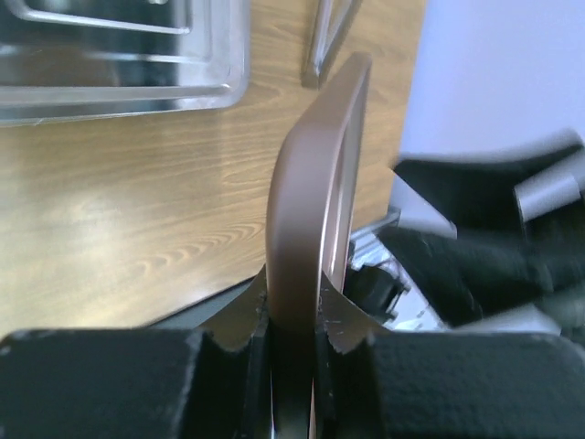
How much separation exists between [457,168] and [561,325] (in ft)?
0.394

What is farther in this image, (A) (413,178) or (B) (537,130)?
(B) (537,130)

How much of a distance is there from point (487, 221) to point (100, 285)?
330 mm

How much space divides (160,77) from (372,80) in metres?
0.379

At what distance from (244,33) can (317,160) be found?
1.078 feet

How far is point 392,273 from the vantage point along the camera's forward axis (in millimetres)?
537

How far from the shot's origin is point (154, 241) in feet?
1.160

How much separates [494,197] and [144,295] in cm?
32.9

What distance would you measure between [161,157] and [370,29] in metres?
0.386

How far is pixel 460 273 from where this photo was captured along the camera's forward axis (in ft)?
0.647

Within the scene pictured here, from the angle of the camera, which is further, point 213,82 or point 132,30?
point 213,82

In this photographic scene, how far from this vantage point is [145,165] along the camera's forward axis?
0.324 m

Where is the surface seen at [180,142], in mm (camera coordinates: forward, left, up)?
(344, 109, 72)

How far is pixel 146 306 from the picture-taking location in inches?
14.52

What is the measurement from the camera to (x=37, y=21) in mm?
236

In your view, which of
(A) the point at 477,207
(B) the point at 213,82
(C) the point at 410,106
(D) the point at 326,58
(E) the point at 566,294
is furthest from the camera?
(C) the point at 410,106

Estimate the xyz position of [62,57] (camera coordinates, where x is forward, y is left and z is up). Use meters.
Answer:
(0.251, 0.163, 0.112)

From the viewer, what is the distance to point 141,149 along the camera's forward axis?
0.316 meters

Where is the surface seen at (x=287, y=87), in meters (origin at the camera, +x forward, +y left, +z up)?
(0.435, 0.007, 0.158)

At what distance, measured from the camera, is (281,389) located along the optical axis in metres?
0.092

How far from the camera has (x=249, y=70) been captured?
0.372 meters

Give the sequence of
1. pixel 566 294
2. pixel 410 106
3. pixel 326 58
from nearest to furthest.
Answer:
pixel 566 294 < pixel 326 58 < pixel 410 106

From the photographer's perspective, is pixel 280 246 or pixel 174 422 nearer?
pixel 174 422
